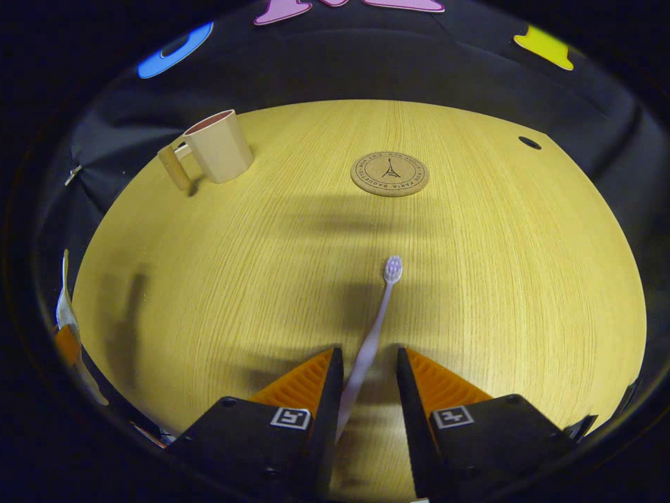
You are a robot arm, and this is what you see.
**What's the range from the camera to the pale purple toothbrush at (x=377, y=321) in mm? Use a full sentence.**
The distance from the camera to the pale purple toothbrush at (x=377, y=321) comes out to 152 mm.

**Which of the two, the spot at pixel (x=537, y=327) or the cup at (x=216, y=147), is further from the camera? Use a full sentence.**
Comparing the cup at (x=216, y=147) and the spot at pixel (x=537, y=327), the more distant object is the cup at (x=216, y=147).

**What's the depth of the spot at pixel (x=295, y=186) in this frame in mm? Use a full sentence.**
The z-distance from the camera to the spot at pixel (x=295, y=186) is 250 mm.

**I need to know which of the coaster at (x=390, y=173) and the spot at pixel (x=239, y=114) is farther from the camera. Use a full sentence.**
Comparing the coaster at (x=390, y=173) with the spot at pixel (x=239, y=114), the object at greater depth is the spot at pixel (x=239, y=114).

